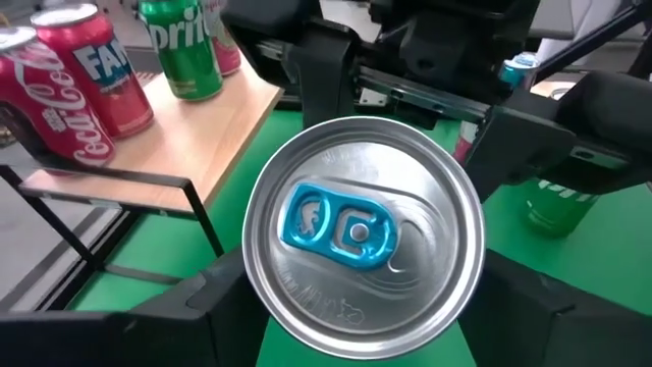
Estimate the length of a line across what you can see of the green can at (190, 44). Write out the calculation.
Physical size ≈ 5.8 cm
Endpoints: (158, 53), (209, 39)
Size in the image = √((209 - 158)² + (53 - 39)²) = 53 px
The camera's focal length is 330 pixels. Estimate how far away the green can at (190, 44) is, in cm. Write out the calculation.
Distance from the camera = focal length · physical size / size in the image = 330 · 5.8 / 53 = 36.1 cm
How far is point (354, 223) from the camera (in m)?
0.08
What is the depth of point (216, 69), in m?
0.41
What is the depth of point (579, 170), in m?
0.14
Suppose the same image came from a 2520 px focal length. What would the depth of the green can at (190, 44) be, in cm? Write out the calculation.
Distance from the camera = focal length · physical size / size in the image = 2520 · 5.8 / 53 = 275.8 cm
